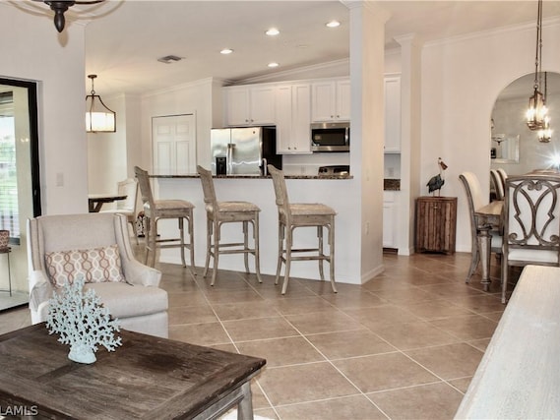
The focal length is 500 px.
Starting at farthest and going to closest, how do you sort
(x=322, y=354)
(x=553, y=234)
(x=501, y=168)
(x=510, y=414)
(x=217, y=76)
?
(x=217, y=76) → (x=501, y=168) → (x=553, y=234) → (x=322, y=354) → (x=510, y=414)

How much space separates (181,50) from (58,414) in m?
5.51

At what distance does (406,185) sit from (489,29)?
7.20 feet

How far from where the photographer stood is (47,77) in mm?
4488

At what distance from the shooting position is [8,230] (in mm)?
4447

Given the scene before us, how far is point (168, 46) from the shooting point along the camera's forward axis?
6.07 m

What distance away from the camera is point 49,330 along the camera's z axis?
7.48ft

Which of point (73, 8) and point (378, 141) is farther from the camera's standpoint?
point (378, 141)

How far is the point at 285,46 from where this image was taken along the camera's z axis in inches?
253

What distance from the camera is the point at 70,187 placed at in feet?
15.4

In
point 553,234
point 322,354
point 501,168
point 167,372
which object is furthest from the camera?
point 501,168

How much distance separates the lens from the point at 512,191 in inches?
161

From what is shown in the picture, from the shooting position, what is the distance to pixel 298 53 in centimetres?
687

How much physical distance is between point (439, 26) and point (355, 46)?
1706mm

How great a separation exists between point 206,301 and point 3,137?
2.31m

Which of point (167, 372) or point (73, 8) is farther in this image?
point (73, 8)

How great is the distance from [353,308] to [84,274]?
2128 mm

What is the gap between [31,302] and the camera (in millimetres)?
2824

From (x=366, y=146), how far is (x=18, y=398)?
156 inches

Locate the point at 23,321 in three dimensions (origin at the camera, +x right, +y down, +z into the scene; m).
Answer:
(-2.04, 0.88, 3.95)

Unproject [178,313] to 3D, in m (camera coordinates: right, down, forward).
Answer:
(-0.82, 0.84, 4.03)

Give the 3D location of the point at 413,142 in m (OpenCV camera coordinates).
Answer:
(1.78, -0.90, 6.57)

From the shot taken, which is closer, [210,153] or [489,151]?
[489,151]
